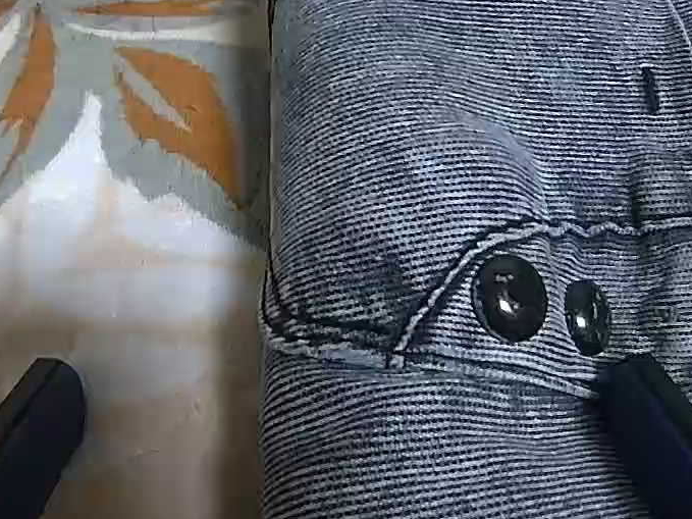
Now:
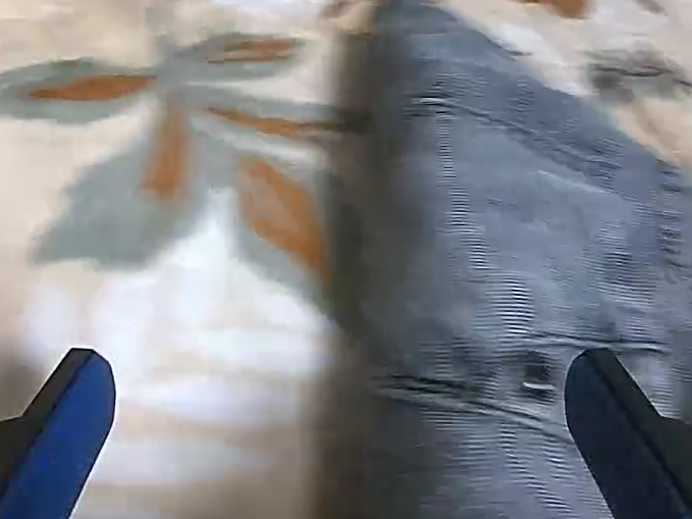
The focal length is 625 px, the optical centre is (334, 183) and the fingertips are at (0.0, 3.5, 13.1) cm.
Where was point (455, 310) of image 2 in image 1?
[372, 200]
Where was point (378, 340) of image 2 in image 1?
[272, 262]
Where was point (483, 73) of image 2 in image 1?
out of view
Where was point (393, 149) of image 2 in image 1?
out of view
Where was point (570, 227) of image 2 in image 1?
[553, 42]
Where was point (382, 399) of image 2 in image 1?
[278, 355]
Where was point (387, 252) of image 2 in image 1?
[281, 130]
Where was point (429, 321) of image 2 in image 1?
[333, 225]
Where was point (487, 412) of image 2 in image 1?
[443, 369]
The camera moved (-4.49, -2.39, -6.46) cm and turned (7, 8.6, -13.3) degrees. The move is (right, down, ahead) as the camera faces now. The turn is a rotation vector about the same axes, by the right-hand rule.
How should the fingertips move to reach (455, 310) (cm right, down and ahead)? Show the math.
In image 1: (372, 200)
Lens distortion: small
With the camera's turn undone = (372, 200) rotated by (-7, -8.6, 13.3) degrees = (265, 274)
Parallax in x = 265 - 455 = -190 px
Pixels from centre = 265 - 334 = -69 px
Depth = (focal length * move right - pixels from centre * move ahead) / parallax = (625 * (-4.49) - (-69) * (-6.46)) / (-190) = (-2806.25 - 445.74) / (-190) = -3251.99 / (-190) = 17.1 cm
Right of the camera = (x - centre x) * depth / focal length = (455 - 334) * 17.1 / 625 = 3.3 cm
Down from the camera = (y - centre y) * depth / focal length = (310 - 183) * 17.1 / 625 = 3.5 cm
From the fingertips = (right, down, depth) - fingertips = (3.3, 3.5, 17.1) - (0.0, 3.5, 13.1) = (3.3, 0.0, 4.0) cm
Between the fingers? no
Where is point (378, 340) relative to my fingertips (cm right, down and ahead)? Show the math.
In image 1: (272, 262)
Lens distortion: small
With the camera's turn undone = (272, 262) rotated by (-7, -8.6, 13.3) degrees = (147, 315)
Parallax in x = 147 - 378 = -231 px
Pixels from centre = 147 - 334 = -187 px
Depth = (focal length * move right - pixels from centre * move ahead) / parallax = (625 * (-4.49) - (-187) * (-6.46)) / (-231) = (-2806.25 - 1208.02) / (-231) = -4014.27 / (-231) = 17.4 cm
Right of the camera = (x - centre x) * depth / focal length = (378 - 334) * 17.4 / 625 = 1.2 cm
Down from the camera = (y - centre y) * depth / focal length = (340 - 183) * 17.4 / 625 = 4.4 cm
From the fingertips = (right, down, depth) - fingertips = (1.2, 4.4, 17.4) - (0.0, 3.5, 13.1) = (1.2, 0.9, 4.3) cm
Between the fingers? no
